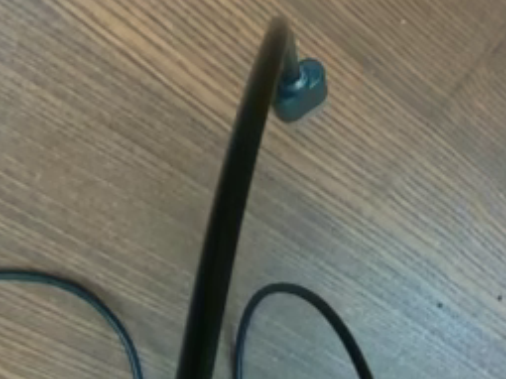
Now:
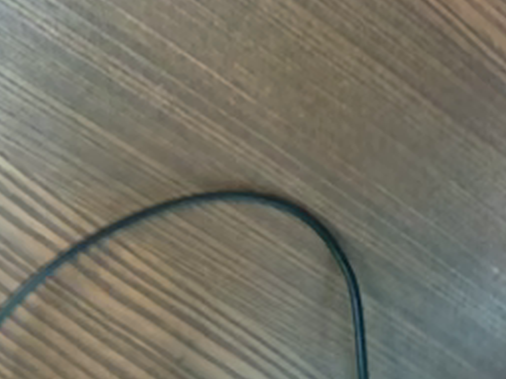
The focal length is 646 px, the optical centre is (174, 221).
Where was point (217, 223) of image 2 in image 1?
[5, 302]
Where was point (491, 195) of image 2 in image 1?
[252, 253]
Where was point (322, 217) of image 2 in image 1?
[105, 287]
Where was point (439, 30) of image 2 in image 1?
[187, 114]
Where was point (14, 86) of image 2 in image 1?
out of view
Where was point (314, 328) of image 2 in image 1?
out of view
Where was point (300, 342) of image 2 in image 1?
out of view
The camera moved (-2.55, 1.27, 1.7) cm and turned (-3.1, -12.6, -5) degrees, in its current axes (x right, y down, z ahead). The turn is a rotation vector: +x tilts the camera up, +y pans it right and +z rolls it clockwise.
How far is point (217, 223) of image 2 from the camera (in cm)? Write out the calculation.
In image 1: (5, 302)
Lens distortion: small
Corrected for the turn = (5, 302) rotated by (3.1, 12.6, 5) degrees = (146, 256)
Disparity in x = 146 - 217 = -71 px
Pixels from centre = 146 - 174 = -28 px
Depth = (focal length × move right - pixels from centre × move ahead) / disparity = (646 × (-2.55) - (-28) × 1.7) / (-71) = (-1647.3 - (-47.6)) / (-71) = -1599.7 / (-71) = 22.5 cm
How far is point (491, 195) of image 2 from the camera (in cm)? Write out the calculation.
In image 1: (252, 253)
Lens distortion: small
Corrected for the turn = (252, 253) rotated by (3.1, 12.6, 5) degrees = (400, 232)
Disparity in x = 400 - 491 = -91 px
Pixels from centre = 400 - 174 = 226 px
Depth = (focal length × move right - pixels from centre × move ahead) / disparity = (646 × (-2.55) - 226 × 1.7) / (-91) = (-1647.3 - 384.2) / (-91) = -2031.5 / (-91) = 22.3 cm
